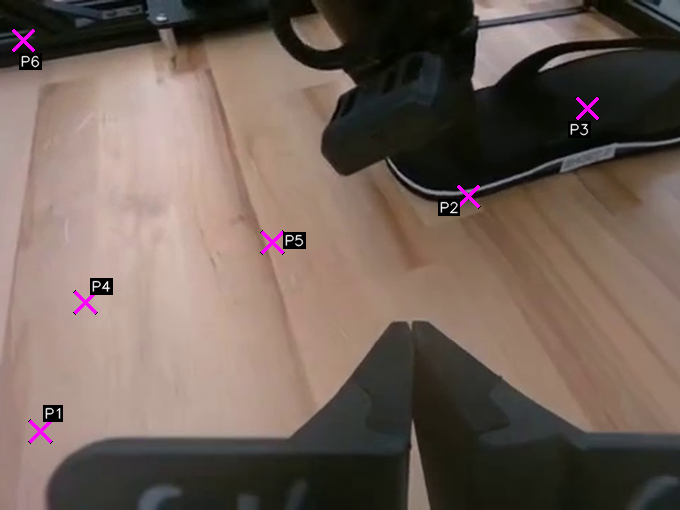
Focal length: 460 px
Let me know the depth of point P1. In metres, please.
0.209 meters
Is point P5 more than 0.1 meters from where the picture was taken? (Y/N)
Y
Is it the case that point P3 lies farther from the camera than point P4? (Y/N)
Y
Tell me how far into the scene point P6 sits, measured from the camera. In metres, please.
0.418 meters
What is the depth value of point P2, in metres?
0.280 meters
